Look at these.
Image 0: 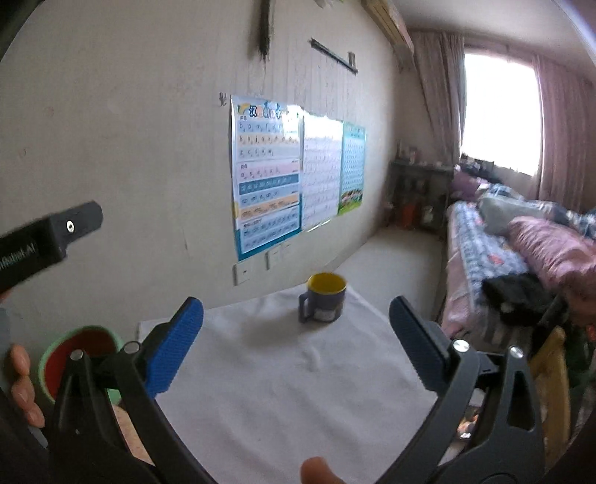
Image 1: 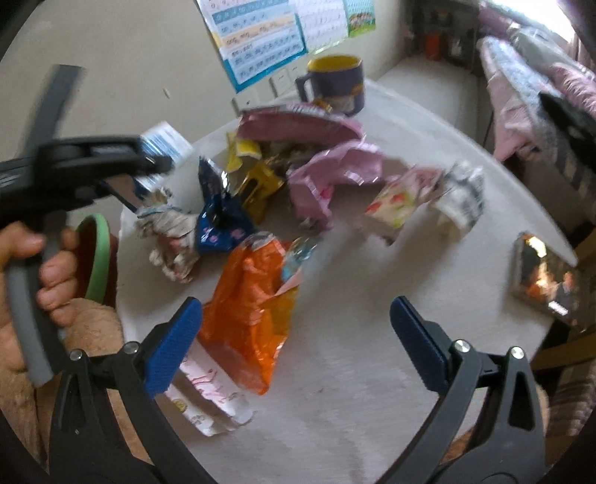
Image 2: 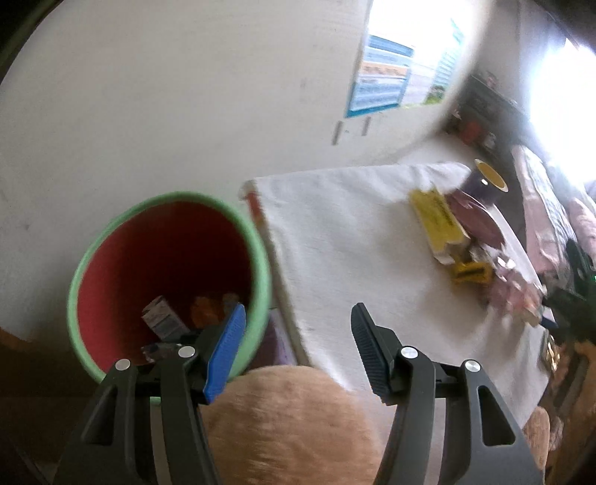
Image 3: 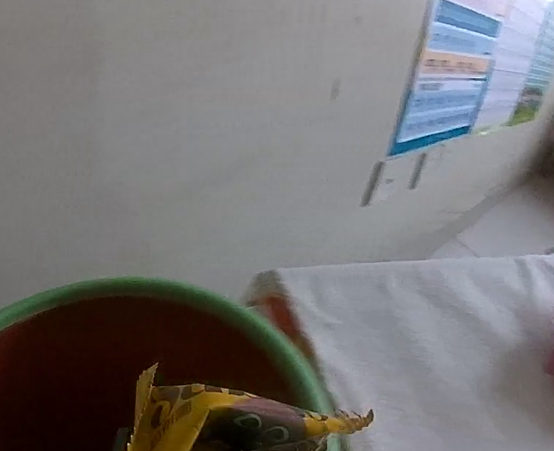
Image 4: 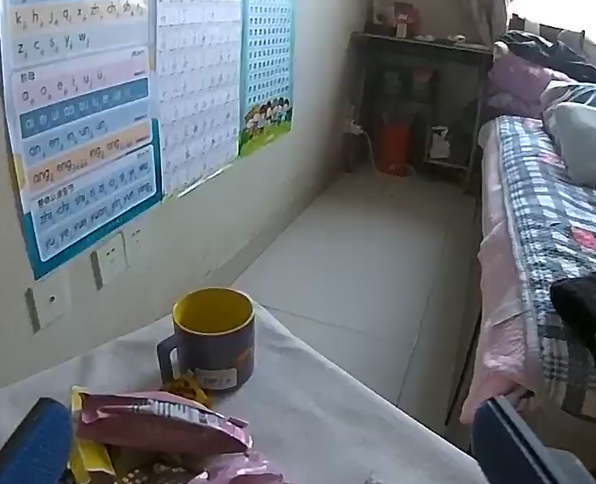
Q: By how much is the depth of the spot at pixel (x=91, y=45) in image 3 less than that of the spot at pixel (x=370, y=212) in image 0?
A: 1.63 metres
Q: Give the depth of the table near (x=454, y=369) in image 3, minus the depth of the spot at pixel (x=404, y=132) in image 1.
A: 0.05 metres
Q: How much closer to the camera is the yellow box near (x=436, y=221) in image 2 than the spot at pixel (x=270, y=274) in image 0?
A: 0.71 metres
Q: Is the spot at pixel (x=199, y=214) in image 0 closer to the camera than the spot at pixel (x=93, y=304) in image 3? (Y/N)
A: N
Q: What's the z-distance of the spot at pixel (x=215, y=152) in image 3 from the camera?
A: 0.44 metres
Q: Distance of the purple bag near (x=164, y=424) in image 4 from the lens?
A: 0.38 metres
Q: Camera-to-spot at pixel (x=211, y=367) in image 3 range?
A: 0.28 metres
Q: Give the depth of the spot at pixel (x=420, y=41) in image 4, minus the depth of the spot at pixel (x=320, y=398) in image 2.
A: 2.10 metres
